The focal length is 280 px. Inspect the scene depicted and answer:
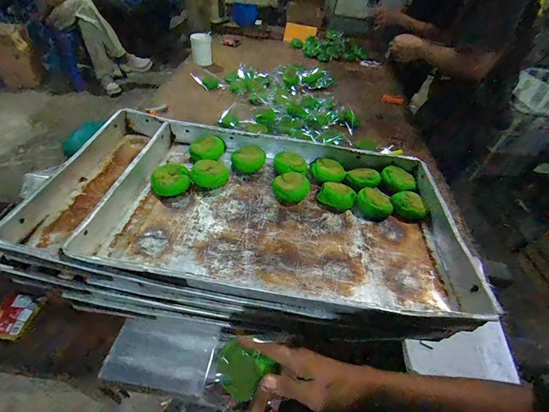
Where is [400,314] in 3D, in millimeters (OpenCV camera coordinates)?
(170, 146, 378)

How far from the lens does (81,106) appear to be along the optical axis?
91.11 inches

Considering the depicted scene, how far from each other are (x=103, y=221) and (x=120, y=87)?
7.902 ft

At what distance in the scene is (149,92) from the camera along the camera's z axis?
2495 millimetres

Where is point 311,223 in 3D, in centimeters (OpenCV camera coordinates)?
(7.4, 3.5, 56.0)

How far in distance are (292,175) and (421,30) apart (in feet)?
4.410

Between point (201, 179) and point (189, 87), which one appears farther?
point (189, 87)

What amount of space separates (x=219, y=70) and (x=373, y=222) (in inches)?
49.17

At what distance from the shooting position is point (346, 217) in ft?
1.906

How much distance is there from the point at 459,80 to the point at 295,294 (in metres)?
1.143

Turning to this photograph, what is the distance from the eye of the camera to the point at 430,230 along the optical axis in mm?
556

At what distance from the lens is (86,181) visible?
0.559m

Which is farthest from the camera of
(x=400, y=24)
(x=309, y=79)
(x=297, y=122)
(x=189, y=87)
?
(x=400, y=24)

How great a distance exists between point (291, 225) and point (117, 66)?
2.515 metres

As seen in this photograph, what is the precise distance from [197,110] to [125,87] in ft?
5.220

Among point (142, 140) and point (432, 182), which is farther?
point (142, 140)

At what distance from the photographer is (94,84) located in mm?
2323

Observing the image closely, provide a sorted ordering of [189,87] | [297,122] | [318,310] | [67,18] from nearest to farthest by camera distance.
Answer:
[318,310] → [297,122] → [189,87] → [67,18]

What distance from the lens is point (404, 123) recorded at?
1494 millimetres

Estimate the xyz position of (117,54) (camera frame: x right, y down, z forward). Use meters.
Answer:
(-1.271, -1.222, 2.268)

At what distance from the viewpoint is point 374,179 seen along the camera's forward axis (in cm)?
63.2

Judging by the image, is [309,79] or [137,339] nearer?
[137,339]

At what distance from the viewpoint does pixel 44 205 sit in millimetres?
487
